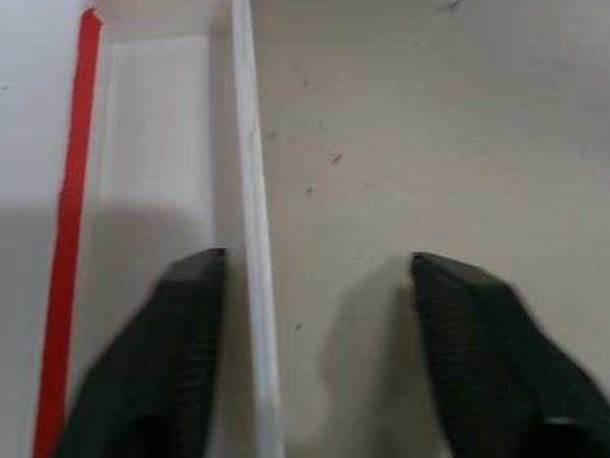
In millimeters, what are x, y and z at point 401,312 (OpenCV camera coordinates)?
(20, 17, 104)

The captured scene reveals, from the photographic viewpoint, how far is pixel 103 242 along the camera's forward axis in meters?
0.107

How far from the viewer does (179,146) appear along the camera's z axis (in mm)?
118

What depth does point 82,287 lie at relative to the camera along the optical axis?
10.2 centimetres

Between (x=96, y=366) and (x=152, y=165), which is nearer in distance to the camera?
(x=96, y=366)

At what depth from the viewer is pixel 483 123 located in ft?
0.407

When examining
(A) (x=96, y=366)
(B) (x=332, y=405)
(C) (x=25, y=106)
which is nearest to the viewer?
(A) (x=96, y=366)

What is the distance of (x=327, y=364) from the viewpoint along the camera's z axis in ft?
0.322

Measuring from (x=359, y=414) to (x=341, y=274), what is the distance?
0.093 feet

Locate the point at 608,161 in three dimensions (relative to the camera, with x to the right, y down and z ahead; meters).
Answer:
(0.072, -0.016, 0.120)

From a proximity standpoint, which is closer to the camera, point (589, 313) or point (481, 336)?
point (481, 336)

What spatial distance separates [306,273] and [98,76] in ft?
0.240

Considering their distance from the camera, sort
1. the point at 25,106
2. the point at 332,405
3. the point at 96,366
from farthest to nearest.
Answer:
the point at 25,106 > the point at 332,405 > the point at 96,366

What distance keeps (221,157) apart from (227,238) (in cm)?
2.1

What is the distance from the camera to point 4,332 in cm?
9.7

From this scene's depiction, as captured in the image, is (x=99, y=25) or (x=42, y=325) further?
(x=99, y=25)

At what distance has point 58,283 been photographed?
10.1cm

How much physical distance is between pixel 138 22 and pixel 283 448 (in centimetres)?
10.7

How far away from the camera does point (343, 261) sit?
0.355ft

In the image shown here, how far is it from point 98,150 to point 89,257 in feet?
0.091

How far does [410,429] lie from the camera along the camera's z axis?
0.306 feet

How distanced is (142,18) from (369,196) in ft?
0.242

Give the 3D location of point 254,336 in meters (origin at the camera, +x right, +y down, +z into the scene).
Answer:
(-0.010, 0.021, 0.097)
